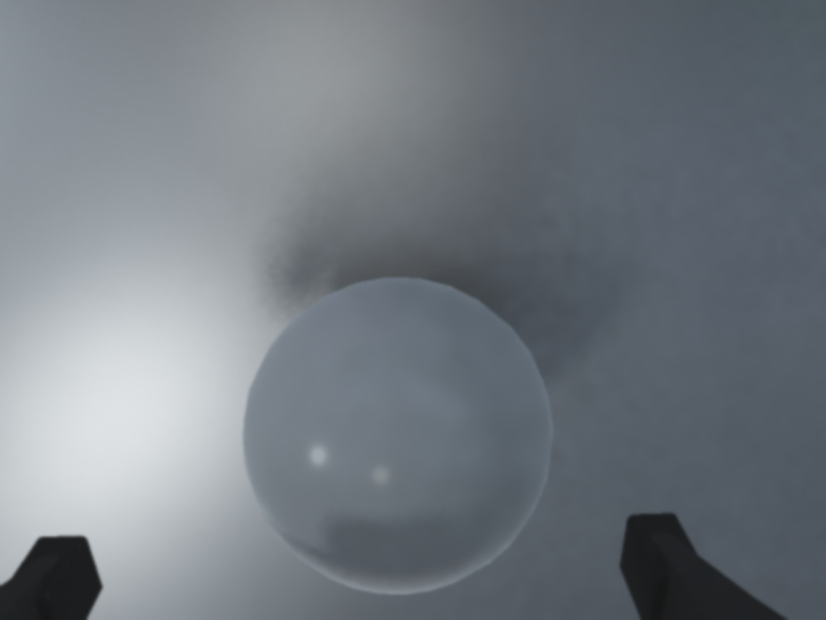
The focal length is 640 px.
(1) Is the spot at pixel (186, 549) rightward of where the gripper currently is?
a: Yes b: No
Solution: b: No
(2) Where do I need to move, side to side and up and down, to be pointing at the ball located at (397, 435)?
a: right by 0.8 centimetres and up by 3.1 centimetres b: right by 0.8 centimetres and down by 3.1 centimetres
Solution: a: right by 0.8 centimetres and up by 3.1 centimetres
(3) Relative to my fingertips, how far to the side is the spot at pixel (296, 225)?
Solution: Left by 1.7 centimetres.
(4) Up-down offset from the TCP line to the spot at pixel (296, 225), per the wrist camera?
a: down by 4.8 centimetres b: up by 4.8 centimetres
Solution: b: up by 4.8 centimetres
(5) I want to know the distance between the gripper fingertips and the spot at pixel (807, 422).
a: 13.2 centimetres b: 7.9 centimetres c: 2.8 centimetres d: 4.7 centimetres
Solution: a: 13.2 centimetres
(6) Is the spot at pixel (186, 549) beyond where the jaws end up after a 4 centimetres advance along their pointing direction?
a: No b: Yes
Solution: b: Yes
